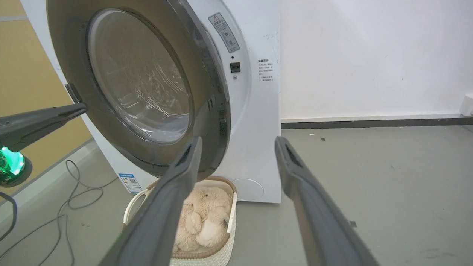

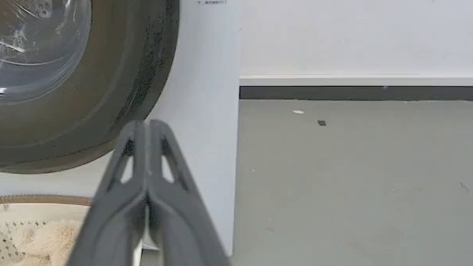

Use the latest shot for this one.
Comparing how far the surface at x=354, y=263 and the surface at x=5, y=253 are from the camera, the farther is the surface at x=354, y=263.
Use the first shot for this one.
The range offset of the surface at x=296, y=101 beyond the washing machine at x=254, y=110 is nineteen inches.
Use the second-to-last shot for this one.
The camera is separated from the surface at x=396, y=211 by twenty-two inches.
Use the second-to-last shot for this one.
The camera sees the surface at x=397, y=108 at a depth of thirty-four inches.
